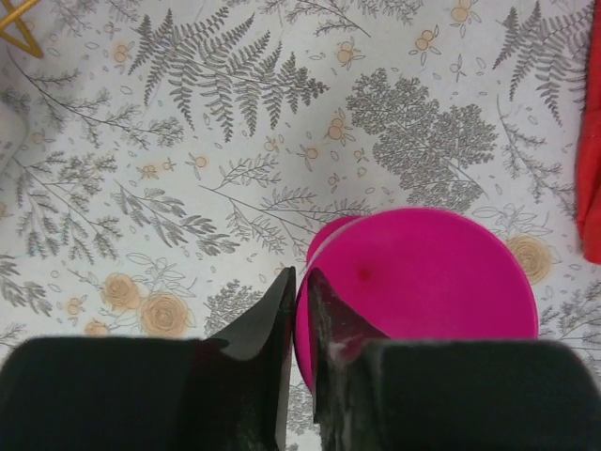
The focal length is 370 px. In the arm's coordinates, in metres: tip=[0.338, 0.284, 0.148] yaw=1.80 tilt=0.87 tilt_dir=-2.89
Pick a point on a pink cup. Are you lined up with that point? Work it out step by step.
Pink cup: pixel (424, 272)
Going straight down, the gripper lands at: (310, 253)
Error right in the image ~ 0.052 m
Error up in the image ~ 0.000 m
Image right, in the arm's axes = (cos(yaw), sin(yaw)) = (cos(1.80), sin(1.80)) = (-0.227, 0.974)
Image up, in the arm's axes = (-sin(yaw), cos(yaw)) = (-0.974, -0.227)
Move = error right * image right + error up * image up = 0.052 * (-0.227, 0.974) + 0.000 * (-0.974, -0.227) = (-0.012, 0.051) m
Target = tip + move = (0.338, 0.284) + (-0.012, 0.051) = (0.326, 0.335) m
Length of the move = sqrt((-0.012)**2 + 0.051**2) = 0.052 m
Lined up (within 0.02 m)? 0.052 >= 0.02, so no
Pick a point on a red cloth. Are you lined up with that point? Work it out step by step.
Red cloth: pixel (583, 173)
Going straight down, the gripper lands at: (310, 253)
Error right in the image ~ 0.208 m
Error up in the image ~ 0.060 m
Image right, in the arm's axes = (cos(yaw), sin(yaw)) = (cos(1.80), sin(1.80)) = (-0.227, 0.974)
Image up, in the arm's axes = (-sin(yaw), cos(yaw)) = (-0.974, -0.227)
Move = error right * image right + error up * image up = 0.208 * (-0.227, 0.974) + 0.060 * (-0.974, -0.227) = (-0.106, 0.189) m
Target = tip + move = (0.338, 0.284) + (-0.106, 0.189) = (0.232, 0.473) m
Length of the move = sqrt((-0.106)**2 + 0.189**2) = 0.217 m
Lined up (within 0.02 m)? 0.217 >= 0.02, so no
